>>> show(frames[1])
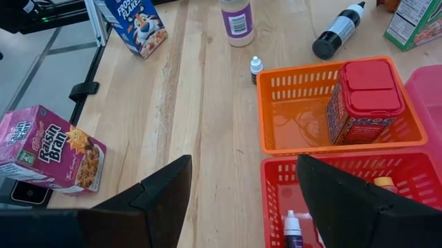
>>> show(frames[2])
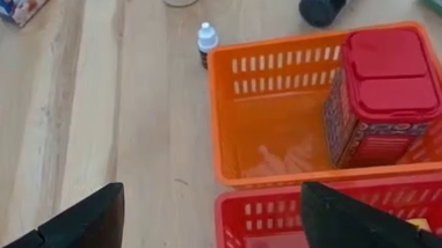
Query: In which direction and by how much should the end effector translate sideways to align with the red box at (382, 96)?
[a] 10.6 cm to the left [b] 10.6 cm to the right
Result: [b] 10.6 cm to the right
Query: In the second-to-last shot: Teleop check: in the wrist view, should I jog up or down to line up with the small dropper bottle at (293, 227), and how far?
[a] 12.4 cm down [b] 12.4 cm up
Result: [a] 12.4 cm down
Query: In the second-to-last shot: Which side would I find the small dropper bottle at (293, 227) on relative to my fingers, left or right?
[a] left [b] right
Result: [b] right
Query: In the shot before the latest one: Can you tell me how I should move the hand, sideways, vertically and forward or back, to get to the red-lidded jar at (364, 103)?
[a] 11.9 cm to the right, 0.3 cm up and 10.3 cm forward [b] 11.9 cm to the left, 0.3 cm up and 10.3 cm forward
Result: [a] 11.9 cm to the right, 0.3 cm up and 10.3 cm forward
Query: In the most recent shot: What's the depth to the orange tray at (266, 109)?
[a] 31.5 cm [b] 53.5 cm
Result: [a] 31.5 cm
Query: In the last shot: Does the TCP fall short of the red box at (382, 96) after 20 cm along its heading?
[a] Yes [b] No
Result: [b] No
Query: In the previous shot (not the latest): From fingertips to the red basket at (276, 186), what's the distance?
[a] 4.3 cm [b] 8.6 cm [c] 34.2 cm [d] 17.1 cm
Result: [d] 17.1 cm
